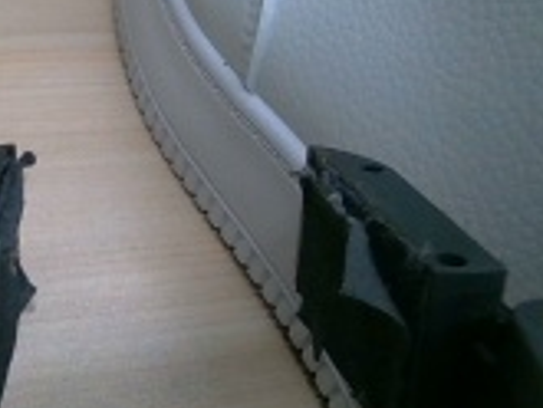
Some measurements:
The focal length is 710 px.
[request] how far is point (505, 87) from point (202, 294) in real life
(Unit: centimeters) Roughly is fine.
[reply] around 7 centimeters
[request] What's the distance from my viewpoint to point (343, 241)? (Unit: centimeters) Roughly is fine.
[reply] around 9 centimeters
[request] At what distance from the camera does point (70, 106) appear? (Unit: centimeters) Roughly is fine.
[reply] around 16 centimeters
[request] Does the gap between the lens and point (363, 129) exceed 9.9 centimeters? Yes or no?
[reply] yes
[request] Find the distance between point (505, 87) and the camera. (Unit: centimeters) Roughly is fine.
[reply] around 11 centimeters
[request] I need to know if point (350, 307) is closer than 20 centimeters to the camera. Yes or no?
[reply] yes
